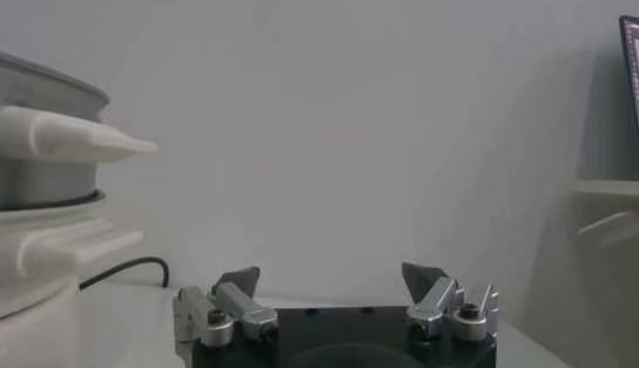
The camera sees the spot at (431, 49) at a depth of 0.609 m.
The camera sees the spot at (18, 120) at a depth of 0.185 m.
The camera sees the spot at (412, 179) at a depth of 0.616 m.
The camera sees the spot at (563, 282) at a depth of 0.674 m.
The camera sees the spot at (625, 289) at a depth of 0.635 m.
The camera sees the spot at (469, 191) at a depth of 0.633 m.
